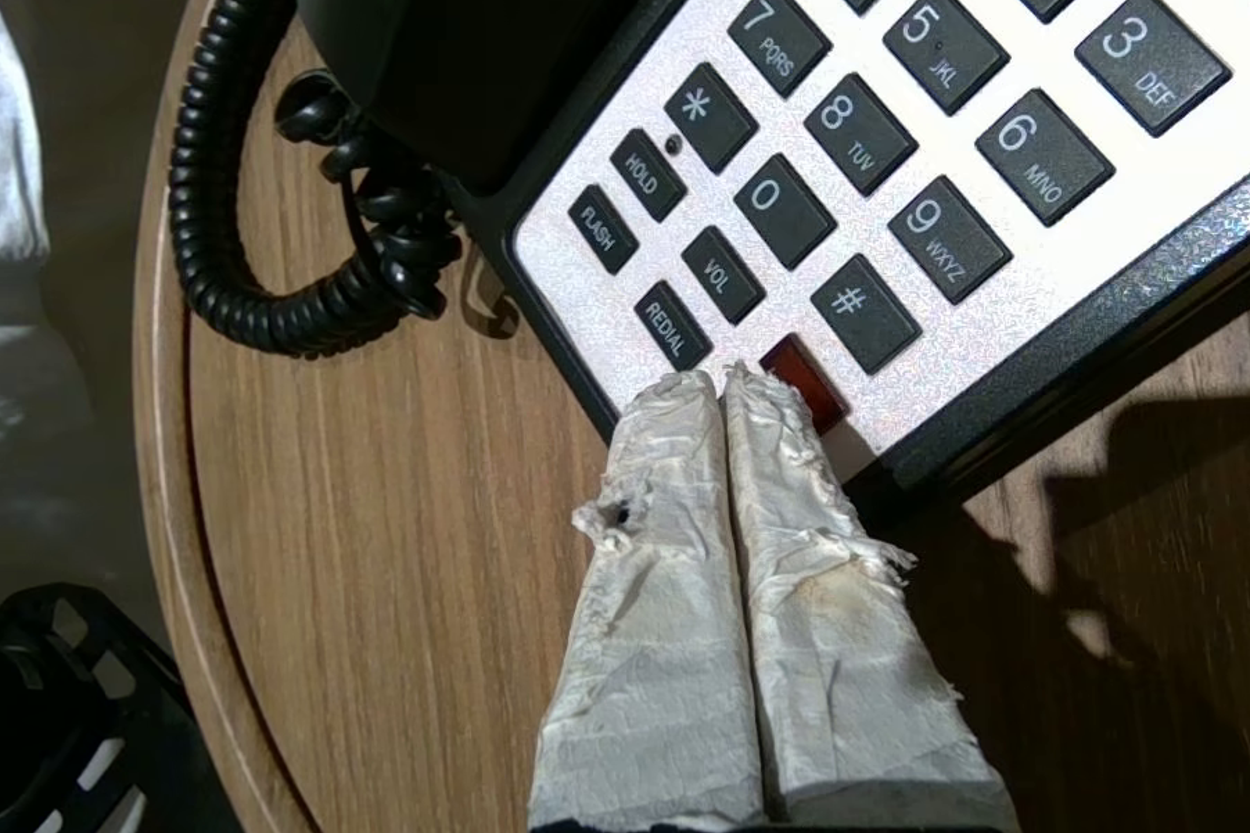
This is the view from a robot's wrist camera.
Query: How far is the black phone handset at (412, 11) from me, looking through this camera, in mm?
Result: 137 mm.
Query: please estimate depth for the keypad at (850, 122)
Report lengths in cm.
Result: 12.6 cm.
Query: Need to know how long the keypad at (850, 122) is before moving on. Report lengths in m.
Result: 0.014 m.
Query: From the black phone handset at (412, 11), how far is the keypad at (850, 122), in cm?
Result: 7.0 cm.
